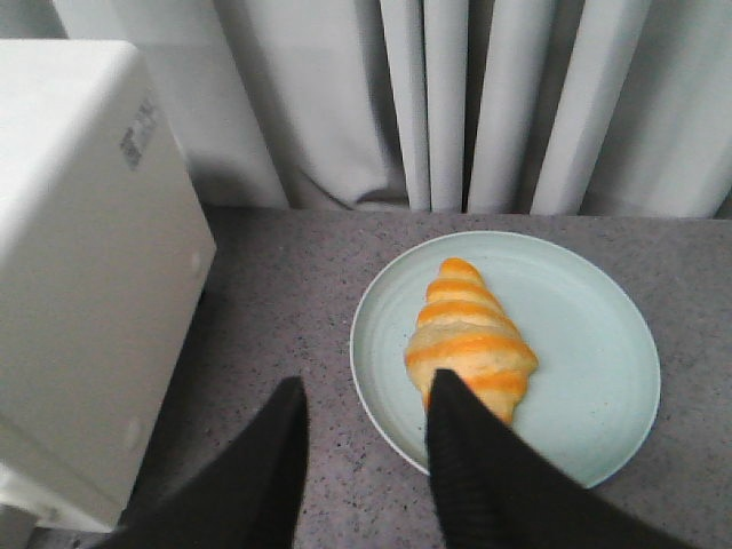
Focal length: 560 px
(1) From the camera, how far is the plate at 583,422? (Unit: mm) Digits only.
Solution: 365
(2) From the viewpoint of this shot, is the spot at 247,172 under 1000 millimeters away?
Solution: yes
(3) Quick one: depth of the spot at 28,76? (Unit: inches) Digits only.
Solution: 11.4
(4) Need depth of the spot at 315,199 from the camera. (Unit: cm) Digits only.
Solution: 54.4
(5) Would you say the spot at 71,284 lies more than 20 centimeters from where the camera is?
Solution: yes
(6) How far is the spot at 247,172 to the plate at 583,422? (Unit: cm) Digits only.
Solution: 33.0
